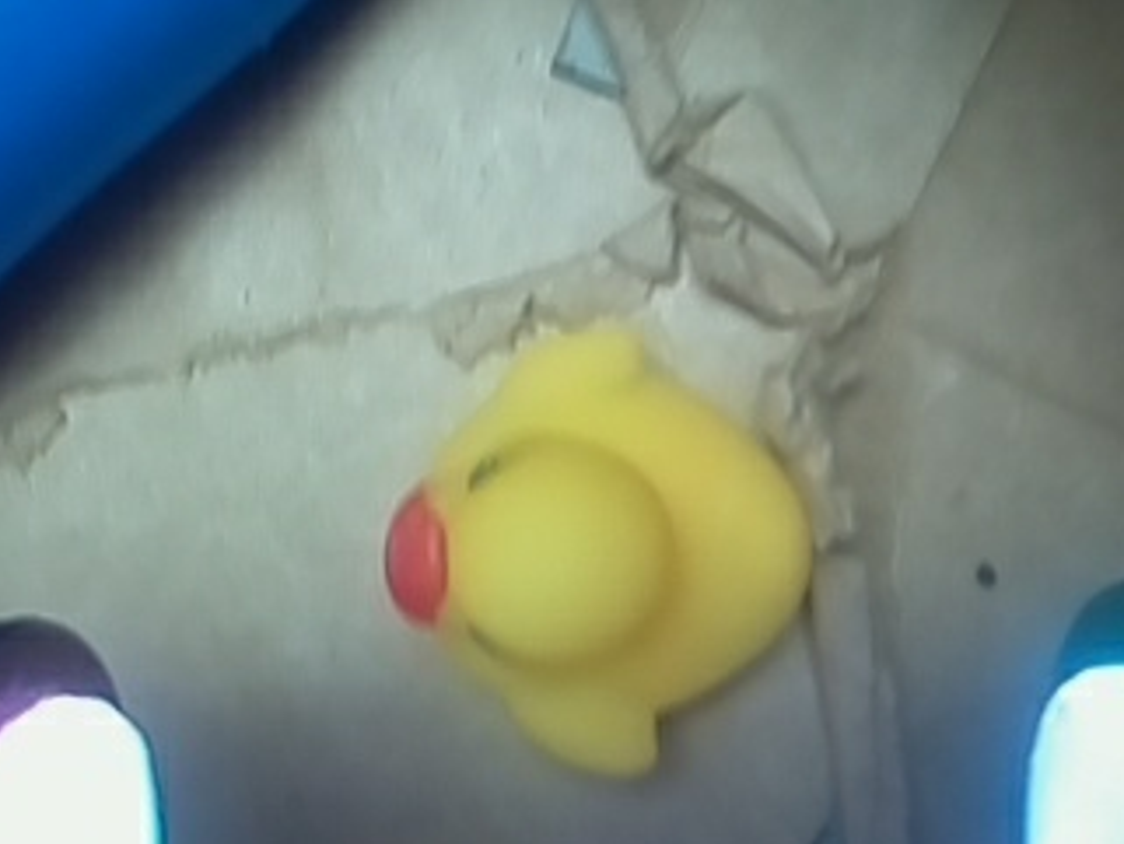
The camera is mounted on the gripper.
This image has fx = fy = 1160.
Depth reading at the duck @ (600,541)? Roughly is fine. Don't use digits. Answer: nine centimetres
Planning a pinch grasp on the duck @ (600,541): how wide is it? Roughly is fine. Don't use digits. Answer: three centimetres
